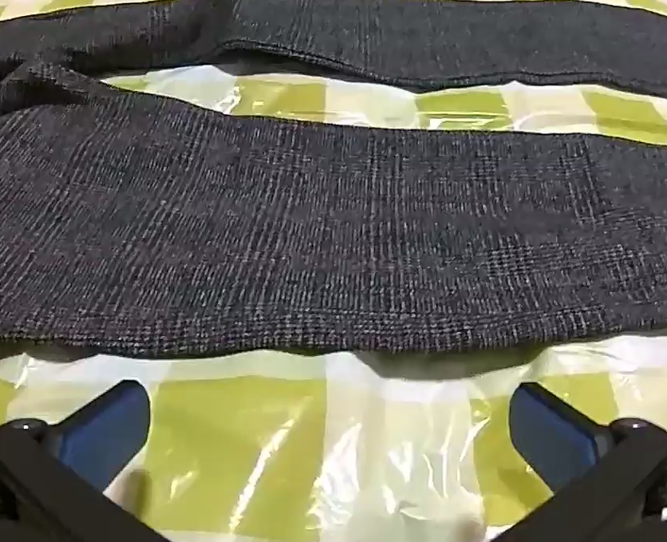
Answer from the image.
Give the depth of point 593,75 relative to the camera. about 359 millimeters
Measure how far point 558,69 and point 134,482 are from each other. about 354 millimeters
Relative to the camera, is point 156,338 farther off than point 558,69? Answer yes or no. no
